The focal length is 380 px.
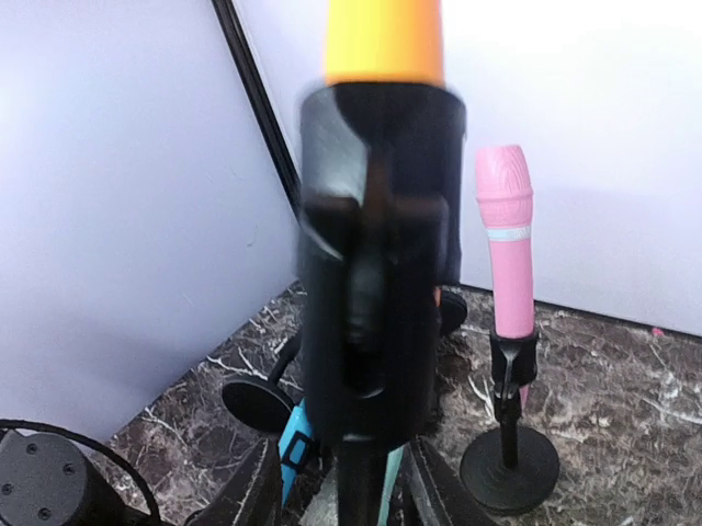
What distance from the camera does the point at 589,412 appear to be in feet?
1.18

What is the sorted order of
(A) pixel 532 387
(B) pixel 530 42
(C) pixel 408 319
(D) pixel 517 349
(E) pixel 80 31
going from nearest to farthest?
(C) pixel 408 319, (D) pixel 517 349, (B) pixel 530 42, (A) pixel 532 387, (E) pixel 80 31

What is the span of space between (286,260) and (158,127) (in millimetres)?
416

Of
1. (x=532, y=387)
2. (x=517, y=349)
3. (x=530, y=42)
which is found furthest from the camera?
(x=532, y=387)

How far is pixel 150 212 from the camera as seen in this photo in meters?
0.62

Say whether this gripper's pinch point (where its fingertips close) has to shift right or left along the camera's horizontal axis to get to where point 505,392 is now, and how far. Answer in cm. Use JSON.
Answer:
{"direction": "right", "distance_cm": 12.7}

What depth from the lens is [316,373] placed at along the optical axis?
6.5 centimetres

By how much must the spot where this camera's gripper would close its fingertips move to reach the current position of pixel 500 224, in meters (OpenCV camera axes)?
(0.116, -0.081, 0.163)

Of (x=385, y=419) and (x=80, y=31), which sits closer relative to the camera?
(x=385, y=419)

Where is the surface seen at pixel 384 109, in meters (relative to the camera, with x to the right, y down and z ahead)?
(0.009, -0.033, 0.076)

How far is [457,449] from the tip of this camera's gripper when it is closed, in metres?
0.37

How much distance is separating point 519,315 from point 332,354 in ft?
0.83

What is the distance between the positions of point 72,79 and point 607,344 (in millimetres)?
925

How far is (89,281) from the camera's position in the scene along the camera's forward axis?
0.55 meters

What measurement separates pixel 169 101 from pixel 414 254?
2.325 feet

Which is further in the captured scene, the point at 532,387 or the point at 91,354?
the point at 91,354

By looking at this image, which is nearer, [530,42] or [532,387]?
[530,42]

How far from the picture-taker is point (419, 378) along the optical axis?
0.212ft

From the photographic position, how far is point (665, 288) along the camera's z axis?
39.2cm

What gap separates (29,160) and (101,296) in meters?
0.27

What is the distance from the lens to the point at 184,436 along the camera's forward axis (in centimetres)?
52.6

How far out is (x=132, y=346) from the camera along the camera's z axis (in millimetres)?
624

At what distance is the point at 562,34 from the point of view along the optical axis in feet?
1.08

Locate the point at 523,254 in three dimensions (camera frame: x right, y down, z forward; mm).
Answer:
(136, -7, 259)

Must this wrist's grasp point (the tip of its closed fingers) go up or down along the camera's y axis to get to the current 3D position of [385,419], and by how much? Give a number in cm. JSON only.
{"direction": "up", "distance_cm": 2.4}

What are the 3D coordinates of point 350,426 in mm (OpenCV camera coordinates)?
(2, 30, 65)
